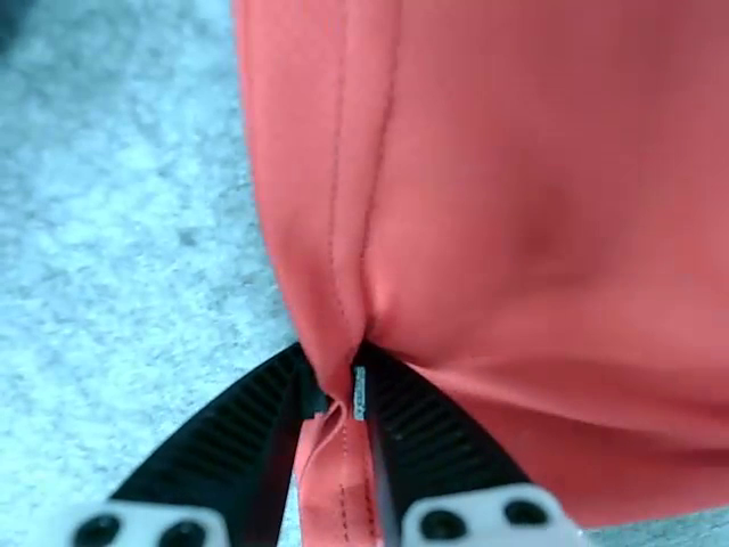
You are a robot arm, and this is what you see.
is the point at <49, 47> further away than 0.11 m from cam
No
